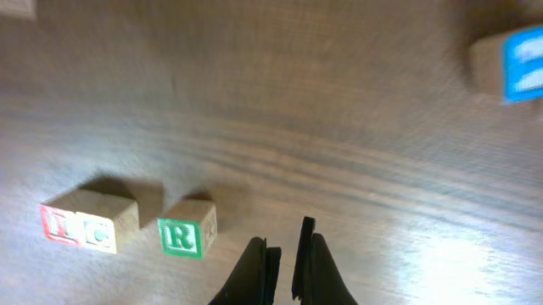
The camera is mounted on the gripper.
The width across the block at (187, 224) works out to 0.042 metres.
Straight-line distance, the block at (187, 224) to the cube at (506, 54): 0.197 metres.
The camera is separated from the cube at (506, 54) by 0.124 metres.
